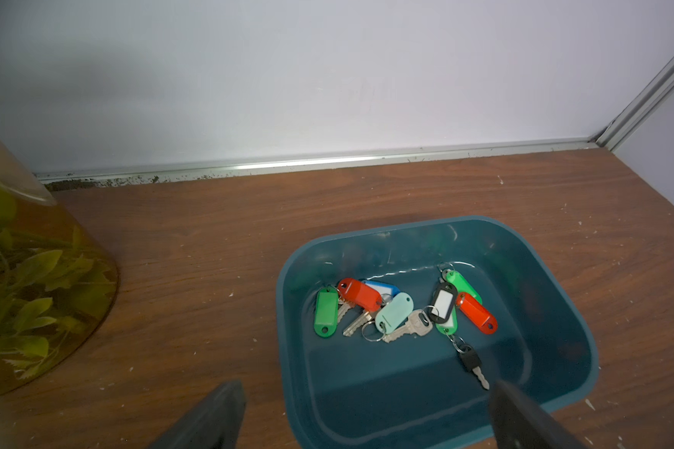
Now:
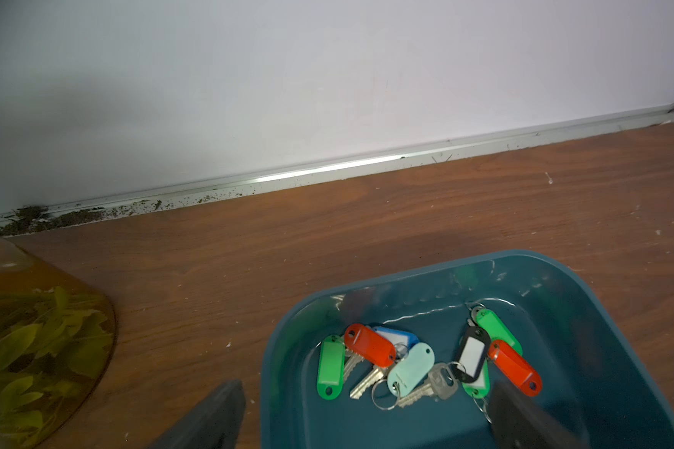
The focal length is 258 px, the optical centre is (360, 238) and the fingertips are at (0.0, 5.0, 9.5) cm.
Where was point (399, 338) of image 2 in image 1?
[384, 289]
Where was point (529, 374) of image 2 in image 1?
[487, 317]
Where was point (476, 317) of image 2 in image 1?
[446, 276]
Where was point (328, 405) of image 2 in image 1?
[325, 340]
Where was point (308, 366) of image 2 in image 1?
[306, 311]
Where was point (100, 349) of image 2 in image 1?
[103, 295]
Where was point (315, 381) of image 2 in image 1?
[313, 322]
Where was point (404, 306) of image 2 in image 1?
[388, 264]
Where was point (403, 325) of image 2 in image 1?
[387, 281]
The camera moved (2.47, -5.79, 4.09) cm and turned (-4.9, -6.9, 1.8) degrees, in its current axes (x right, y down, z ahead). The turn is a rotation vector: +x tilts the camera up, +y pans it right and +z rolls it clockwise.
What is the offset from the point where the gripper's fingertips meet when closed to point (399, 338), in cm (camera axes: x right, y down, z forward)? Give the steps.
In image 1: (384, 289)
Lens distortion: small
Corrected for the turn = (384, 289) rotated by (4.9, 6.9, -1.8) degrees = (417, 266)
Parallax in y = 266 − 338 = -72 px
Pixels from centre = 266 − 238 = 28 px
Depth = (focal length × move down − pixels from centre × move ahead) ÷ parallax = (258 × (-5.79) − 28 × 4.09) ÷ (-72) = (-1493.82 − 114.52) ÷ (-72) = -1608.34 ÷ (-72) = 22.3 cm
Right of the camera ≈ 3.3 cm
Down from the camera ≈ 8.0 cm
Offset = (right, down, depth) − fingertips = (3.3, 8.0, 22.3) − (0.0, 5.0, 9.5) = (3.3, 3.0, 12.8) cm
Is that point where the fingertips would close? no
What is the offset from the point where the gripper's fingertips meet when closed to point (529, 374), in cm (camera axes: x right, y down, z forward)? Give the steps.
In image 1: (487, 317)
Lens distortion: small
Corrected for the turn = (487, 317) rotated by (4.9, 6.9, -1.8) degrees = (527, 293)
Parallax in y = 293 − 374 = -81 px
Pixels from centre = 293 − 238 = 55 px
Depth = (focal length × move down − pixels from centre × move ahead) ÷ parallax = (258 × (-5.79) − 55 × 4.09) ÷ (-81) = (-1493.82 − 224.95) ÷ (-81) = -1718.77 ÷ (-81) = 21.2 cm
Right of the camera ≈ 13.9 cm
Down from the camera ≈ 10.4 cm
Offset = (right, down, depth) − fingertips = (13.9, 10.4, 21.2) − (0.0, 5.0, 9.5) = (13.9, 5.4, 11.7) cm
Is that point where the fingertips would close? no
